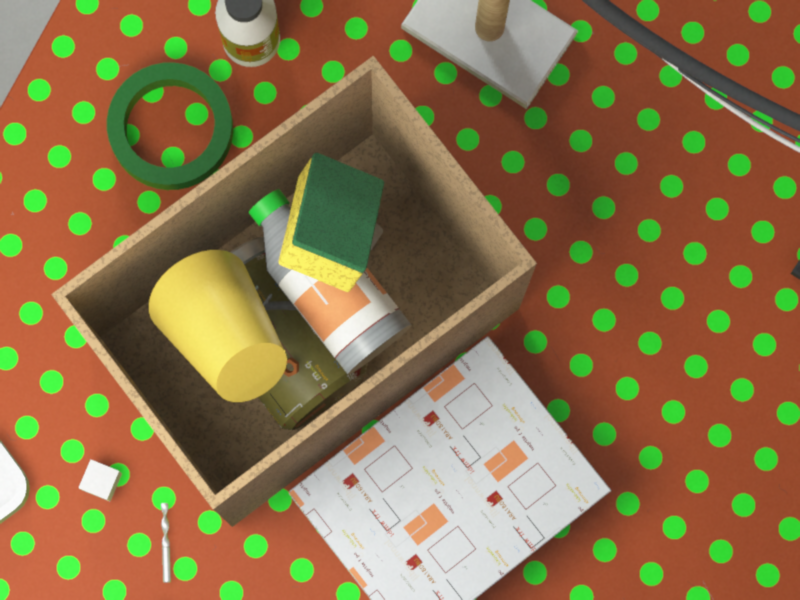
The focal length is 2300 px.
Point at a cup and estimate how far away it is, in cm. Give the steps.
Location: (219, 324)
Edges: (174, 266), (278, 380)
Size in pixels = √((278 − 174)² + (380 − 266)²) = 154 px
Actual size ≈ 11.7 cm
Distance from the camera = focal length × actual size / size in pixels = 2300 × 11.7 / 154 = 174.7 cm
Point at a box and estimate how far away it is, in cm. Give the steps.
Location: (450, 486)
Edges: (349, 570), (549, 414)
Size in pixels = √((549 − 349)² + (570 − 414)²) = 254 px
Actual size ≈ 20.4 cm
Distance from the camera = focal length × actual size / size in pixels = 2300 × 20.4 / 254 = 184.7 cm
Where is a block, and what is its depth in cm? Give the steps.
Location: (100, 480)
Edges: (84, 474), (115, 486)
Size in pixels = √((115 − 84)² + (486 − 474)²) = 33 px
Actual size ≈ 2.7 cm
Distance from the camera = focal length × actual size / size in pixels = 2300 × 2.7 / 33 = 188.2 cm
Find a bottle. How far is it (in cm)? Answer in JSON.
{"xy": [328, 306], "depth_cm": 175.0}
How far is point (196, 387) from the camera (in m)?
1.914
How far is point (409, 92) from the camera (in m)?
1.958
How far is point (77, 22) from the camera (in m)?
1.965
